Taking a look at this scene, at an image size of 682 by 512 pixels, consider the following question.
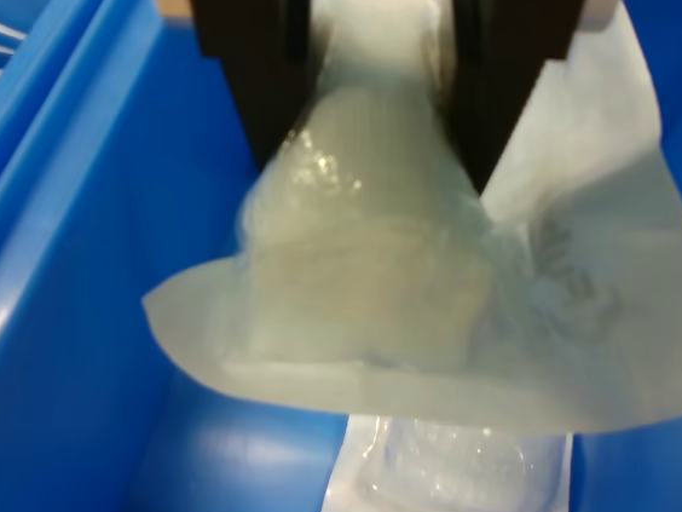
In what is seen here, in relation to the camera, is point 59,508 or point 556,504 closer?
point 59,508

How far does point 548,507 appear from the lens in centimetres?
20.7

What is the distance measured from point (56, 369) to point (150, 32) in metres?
0.070

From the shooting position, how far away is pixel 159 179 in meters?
0.176

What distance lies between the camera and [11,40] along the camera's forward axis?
0.276 metres

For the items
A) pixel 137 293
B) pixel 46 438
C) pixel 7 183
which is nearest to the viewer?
pixel 7 183

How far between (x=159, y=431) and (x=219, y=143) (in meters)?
0.089

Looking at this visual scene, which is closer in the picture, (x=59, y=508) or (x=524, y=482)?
(x=59, y=508)

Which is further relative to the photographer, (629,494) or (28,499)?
(629,494)

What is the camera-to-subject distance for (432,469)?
20.2 cm

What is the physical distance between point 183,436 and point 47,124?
4.79 inches

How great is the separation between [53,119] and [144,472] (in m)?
0.123

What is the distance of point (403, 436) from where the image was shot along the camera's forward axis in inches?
8.08

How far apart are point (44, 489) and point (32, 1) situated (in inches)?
7.21

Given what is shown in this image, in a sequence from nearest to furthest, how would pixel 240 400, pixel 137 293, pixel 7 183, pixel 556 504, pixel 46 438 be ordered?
pixel 7 183 < pixel 46 438 < pixel 137 293 < pixel 556 504 < pixel 240 400

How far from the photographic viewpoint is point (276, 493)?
0.223 m

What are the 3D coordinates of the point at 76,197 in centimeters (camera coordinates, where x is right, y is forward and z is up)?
(-4.8, 13.6, 1.1)

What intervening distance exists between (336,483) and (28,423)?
106mm

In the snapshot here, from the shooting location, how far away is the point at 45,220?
0.131 m

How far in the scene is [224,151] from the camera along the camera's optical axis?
0.232 meters

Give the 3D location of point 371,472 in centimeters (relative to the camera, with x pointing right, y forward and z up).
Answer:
(0.9, 21.9, -6.3)

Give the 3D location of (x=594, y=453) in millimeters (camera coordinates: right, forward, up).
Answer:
(71, 211, -55)

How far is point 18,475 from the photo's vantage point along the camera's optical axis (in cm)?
14.0
